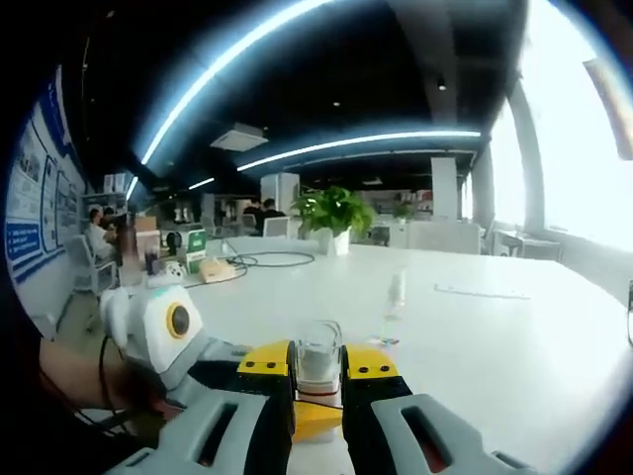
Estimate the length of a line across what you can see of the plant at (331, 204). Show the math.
Real size ≈ 20.9 cm
Endpoints: (330, 187), (335, 235)
Size in the image = √((335 - 330)² + (235 - 187)²) = 48 px
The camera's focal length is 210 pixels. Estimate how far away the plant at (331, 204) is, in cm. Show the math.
Distance from the camera = focal length × real size / size in the image = 210 × 20.9 / 48 = 91.4 cm
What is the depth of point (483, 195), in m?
3.47
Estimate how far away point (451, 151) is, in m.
3.85
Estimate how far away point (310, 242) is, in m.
1.37
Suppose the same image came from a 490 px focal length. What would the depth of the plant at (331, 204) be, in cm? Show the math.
Distance from the camera = focal length × real size / size in the image = 490 × 20.9 / 48 = 213.4 cm
